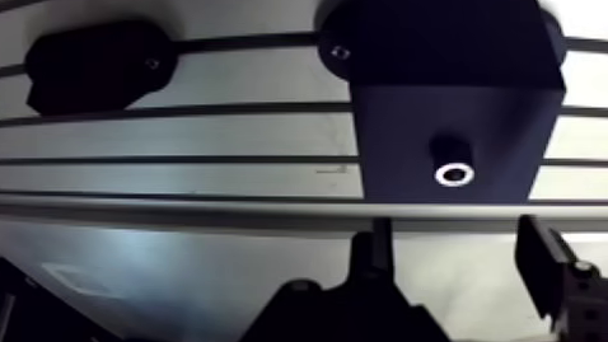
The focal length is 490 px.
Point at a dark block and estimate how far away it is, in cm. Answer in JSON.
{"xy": [457, 82], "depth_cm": 15.8}
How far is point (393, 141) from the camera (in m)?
0.183
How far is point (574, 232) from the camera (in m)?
0.362
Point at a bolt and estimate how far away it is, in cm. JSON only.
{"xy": [453, 172], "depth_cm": 18.9}
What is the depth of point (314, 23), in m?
0.223
